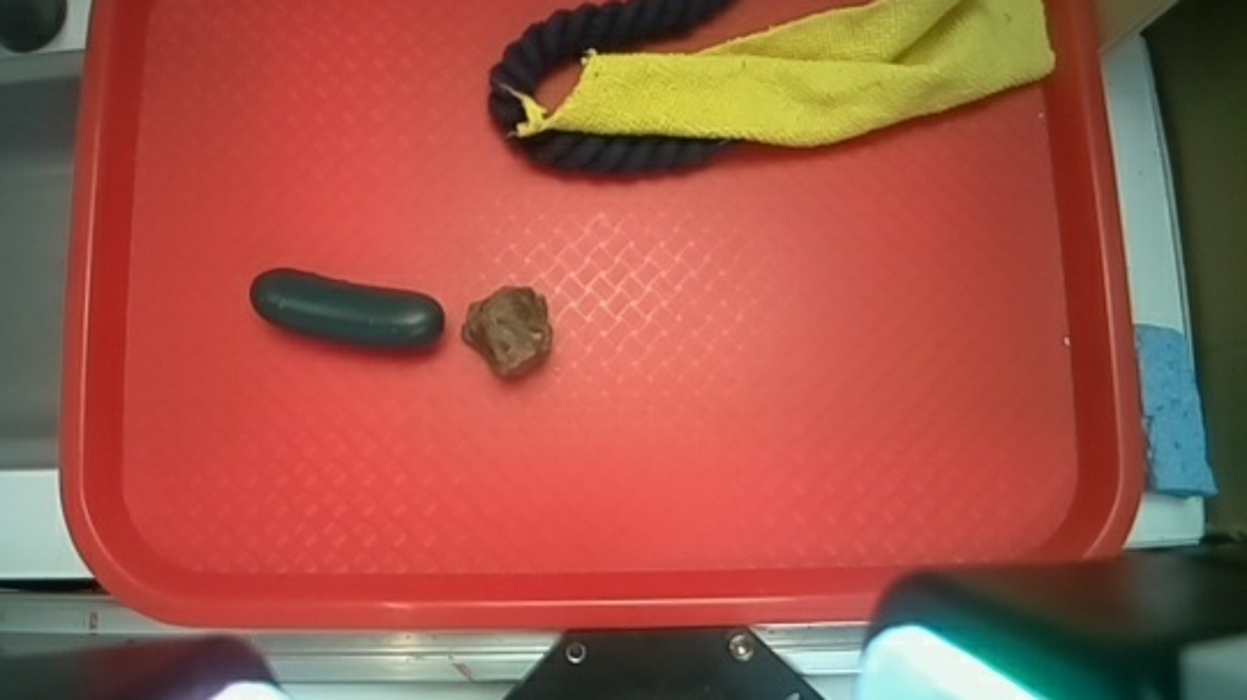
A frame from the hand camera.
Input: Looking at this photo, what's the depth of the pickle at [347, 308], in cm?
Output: 27.4cm
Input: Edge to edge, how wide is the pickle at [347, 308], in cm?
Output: 2.2cm
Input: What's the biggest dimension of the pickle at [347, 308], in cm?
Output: 7.2cm
